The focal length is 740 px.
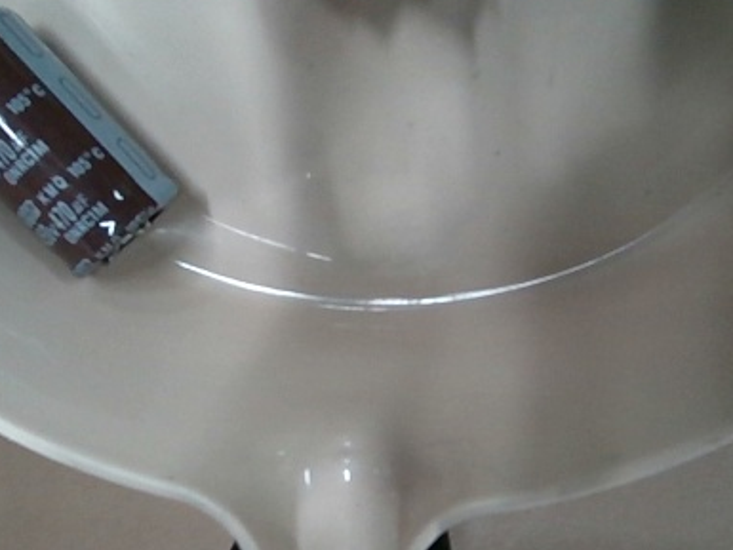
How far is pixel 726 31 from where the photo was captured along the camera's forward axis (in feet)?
0.50

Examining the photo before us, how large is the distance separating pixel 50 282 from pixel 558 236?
4.37 inches

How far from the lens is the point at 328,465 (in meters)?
0.14

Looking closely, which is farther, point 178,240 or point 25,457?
point 25,457

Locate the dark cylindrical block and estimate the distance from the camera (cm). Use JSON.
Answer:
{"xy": [35, 139], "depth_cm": 15.3}

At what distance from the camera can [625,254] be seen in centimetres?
16.6

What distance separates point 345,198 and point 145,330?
0.175 feet

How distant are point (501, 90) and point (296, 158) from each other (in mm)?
48

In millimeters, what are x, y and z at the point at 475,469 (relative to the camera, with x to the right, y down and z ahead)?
(20, 36, 134)

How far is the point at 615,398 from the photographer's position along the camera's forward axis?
13.8 cm

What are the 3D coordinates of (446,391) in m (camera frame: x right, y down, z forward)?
(0.017, 0.024, 0.152)

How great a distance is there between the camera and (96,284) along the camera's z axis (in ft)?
0.53

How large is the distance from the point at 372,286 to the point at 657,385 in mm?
69

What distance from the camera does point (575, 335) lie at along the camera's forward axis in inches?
6.15

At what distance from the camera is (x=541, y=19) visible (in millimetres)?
155

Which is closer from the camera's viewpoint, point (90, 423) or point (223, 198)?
point (90, 423)

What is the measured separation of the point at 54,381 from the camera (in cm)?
13.7

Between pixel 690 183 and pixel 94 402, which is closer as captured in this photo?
pixel 94 402
